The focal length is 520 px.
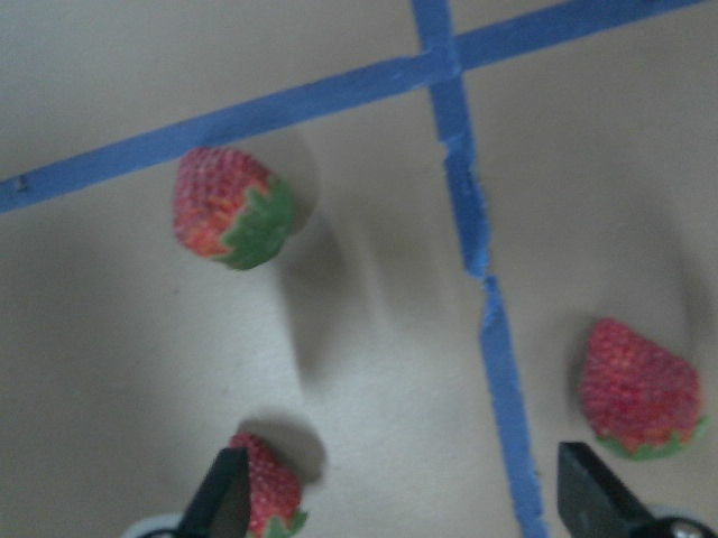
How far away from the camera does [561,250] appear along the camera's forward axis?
153 mm

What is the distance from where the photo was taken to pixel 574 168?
14.7 cm

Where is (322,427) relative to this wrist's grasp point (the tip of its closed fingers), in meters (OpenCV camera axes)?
(-0.025, -0.005, 0.015)

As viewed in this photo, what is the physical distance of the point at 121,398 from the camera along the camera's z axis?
18.2 centimetres

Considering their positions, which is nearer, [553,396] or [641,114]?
[641,114]

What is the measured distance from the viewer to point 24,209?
0.171 metres

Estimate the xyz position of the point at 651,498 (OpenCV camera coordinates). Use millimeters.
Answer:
(94, 74, 168)

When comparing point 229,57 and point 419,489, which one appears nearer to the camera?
point 229,57

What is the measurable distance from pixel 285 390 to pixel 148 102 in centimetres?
10.0

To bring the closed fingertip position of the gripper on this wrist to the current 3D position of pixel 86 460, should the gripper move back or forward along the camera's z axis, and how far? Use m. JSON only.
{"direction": "forward", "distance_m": 0.029}

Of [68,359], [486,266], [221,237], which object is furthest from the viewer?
[68,359]

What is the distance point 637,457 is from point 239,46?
15.9cm

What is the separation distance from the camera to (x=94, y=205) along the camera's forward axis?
0.549 feet

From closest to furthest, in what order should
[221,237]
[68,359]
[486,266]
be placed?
[221,237] → [486,266] → [68,359]

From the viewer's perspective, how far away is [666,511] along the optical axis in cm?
16.7

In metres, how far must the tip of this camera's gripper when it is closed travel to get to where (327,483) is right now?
0.035

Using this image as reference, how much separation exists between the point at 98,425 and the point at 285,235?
0.347 feet

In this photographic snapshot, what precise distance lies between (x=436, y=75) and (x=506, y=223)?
4.7cm

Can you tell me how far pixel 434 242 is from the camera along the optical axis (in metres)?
0.156

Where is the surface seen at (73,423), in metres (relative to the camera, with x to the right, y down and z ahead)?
(-0.103, 0.055, 0.187)

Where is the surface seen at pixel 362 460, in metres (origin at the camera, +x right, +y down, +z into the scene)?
(0.001, 0.064, 0.176)

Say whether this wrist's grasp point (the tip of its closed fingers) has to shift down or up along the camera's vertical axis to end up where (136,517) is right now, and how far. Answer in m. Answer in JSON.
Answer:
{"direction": "down", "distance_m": 0.034}

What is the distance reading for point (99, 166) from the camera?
0.538 feet

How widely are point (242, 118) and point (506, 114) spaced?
0.077 metres

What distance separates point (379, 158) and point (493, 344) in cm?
6.7

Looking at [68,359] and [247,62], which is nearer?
[247,62]

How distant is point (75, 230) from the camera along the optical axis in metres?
0.170
